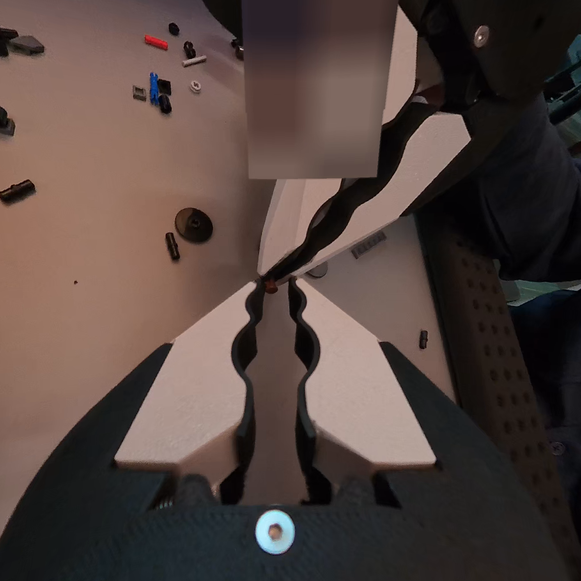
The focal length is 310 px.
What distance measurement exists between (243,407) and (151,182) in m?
0.178

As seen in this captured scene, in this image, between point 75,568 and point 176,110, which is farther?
point 176,110

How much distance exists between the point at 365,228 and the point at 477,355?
204 millimetres

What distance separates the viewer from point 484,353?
11.10 inches

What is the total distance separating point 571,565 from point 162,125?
457 mm

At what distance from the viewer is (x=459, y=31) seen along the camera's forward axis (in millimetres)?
114

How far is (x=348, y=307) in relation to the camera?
0.816 ft

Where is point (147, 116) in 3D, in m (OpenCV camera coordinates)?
(-0.097, -0.115, 0.217)

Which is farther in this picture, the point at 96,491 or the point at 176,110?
the point at 176,110

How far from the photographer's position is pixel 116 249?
0.574 ft

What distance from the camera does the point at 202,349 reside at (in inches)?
3.53

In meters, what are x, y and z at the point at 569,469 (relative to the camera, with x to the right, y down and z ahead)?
(0.268, 0.174, 0.301)

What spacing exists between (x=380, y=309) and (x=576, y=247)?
0.796ft

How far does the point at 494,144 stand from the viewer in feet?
0.477

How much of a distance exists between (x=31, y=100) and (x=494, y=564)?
26.9cm

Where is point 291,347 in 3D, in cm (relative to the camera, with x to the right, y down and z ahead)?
(0.0, 4.0, 21.0)

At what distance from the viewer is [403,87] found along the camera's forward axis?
0.117m

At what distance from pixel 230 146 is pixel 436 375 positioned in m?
0.253

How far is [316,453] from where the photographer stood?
0.068 meters

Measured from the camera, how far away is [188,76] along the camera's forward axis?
0.815 feet
